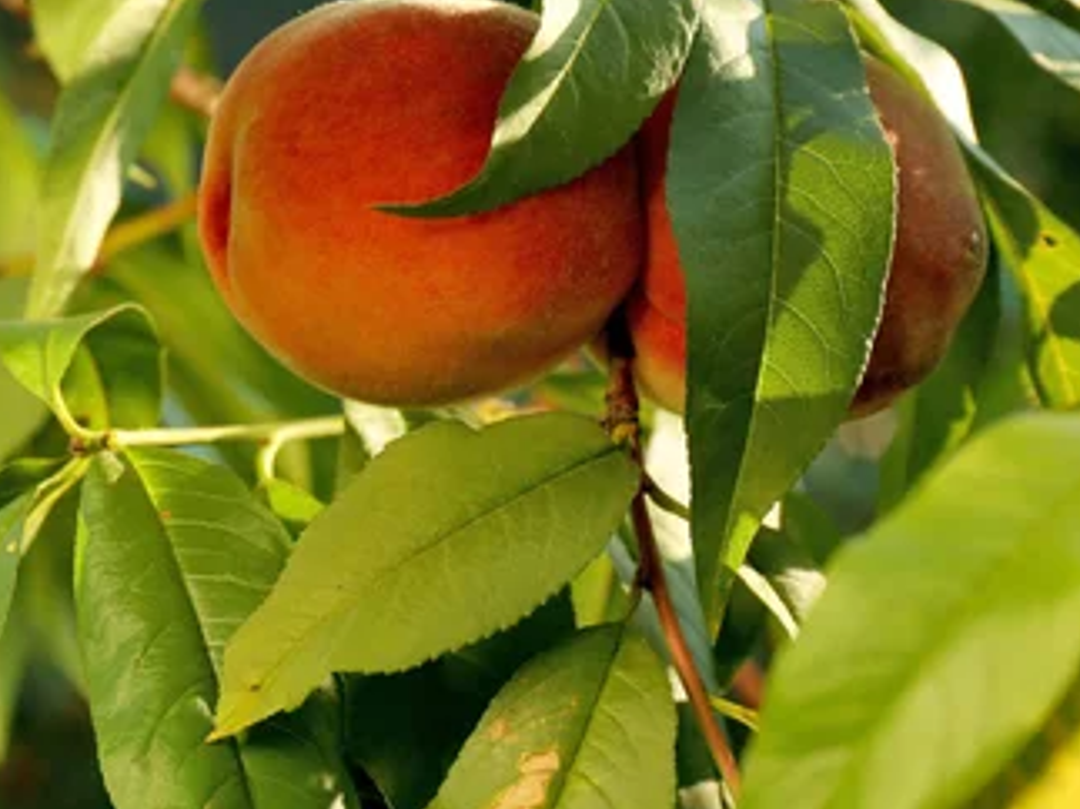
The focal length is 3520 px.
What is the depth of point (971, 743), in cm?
40.3
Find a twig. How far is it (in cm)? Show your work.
Pixel: (653, 553)
Edge pixels: (610, 325), (733, 797)
Apparent size = √((733 − 610)² + (797 − 325)²) = 488 px
True size ≈ 7.9 cm
Depth = focal length × true size / apparent size = 3520 × 7.9 / 488 = 57.0 cm
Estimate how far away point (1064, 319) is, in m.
0.622
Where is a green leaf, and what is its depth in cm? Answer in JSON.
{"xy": [774, 249], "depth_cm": 52.1}
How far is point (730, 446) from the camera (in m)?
0.517
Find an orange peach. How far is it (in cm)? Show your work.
Pixel: (402, 148)
Edge pixels: (249, 58), (563, 356)
Apparent size = √((563 − 249)² + (356 − 58)²) = 433 px
True size ≈ 7.2 cm
Depth = focal length × true size / apparent size = 3520 × 7.2 / 433 = 58.5 cm
